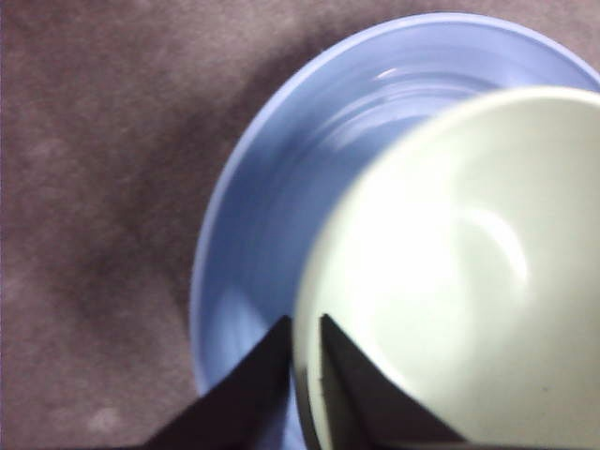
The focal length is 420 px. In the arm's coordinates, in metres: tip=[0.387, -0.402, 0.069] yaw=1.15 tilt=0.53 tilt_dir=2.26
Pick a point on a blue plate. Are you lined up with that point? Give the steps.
Blue plate: at (407, 67)
Where the gripper would land: (285, 316)
Gap right in the picture ≈ 0.041 m
Gap up in the picture ≈ 0.090 m
Picture right, in the arm's axes = (cos(yaw), sin(yaw)) = (cos(1.15), sin(1.15)) = (0.408, 0.913)
Picture up, in the arm's axes = (-sin(yaw), cos(yaw)) = (-0.913, 0.408)
Move = gap right · picture right + gap up · picture up = 0.041 · (0.408, 0.913) + 0.090 · (-0.913, 0.408) = (-0.065, 0.074) m
Goal = tip + move = (0.387, -0.402) + (-0.065, 0.074) = (0.322, -0.328) m
Distance to move = √((-0.065)² + 0.074²) = 0.098 m
Lined up (within 0.02 m)? 0.098 ≥ 0.02, so no
